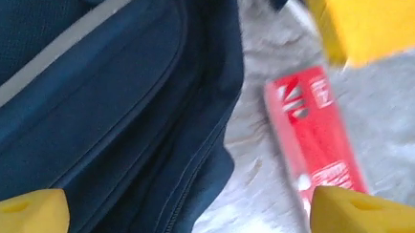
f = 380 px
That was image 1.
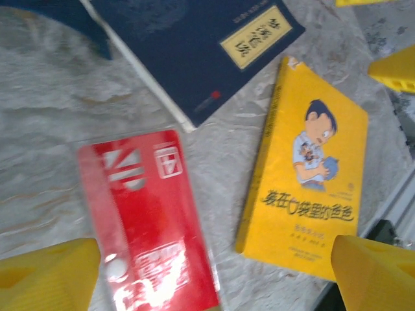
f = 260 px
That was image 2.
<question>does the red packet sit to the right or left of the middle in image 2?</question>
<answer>Left</answer>
